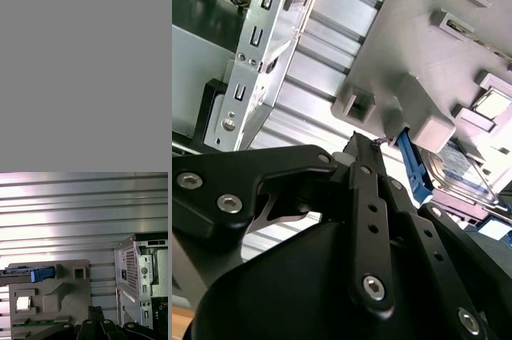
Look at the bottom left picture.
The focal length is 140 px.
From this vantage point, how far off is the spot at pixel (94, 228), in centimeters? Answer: 37.8 centimetres
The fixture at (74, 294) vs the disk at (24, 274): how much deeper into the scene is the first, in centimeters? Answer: 14.3 centimetres
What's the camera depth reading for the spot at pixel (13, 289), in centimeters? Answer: 36.7 centimetres
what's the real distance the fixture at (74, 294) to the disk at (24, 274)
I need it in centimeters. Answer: 17.5 centimetres
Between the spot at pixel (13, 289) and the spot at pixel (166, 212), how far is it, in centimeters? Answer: 46.5 centimetres
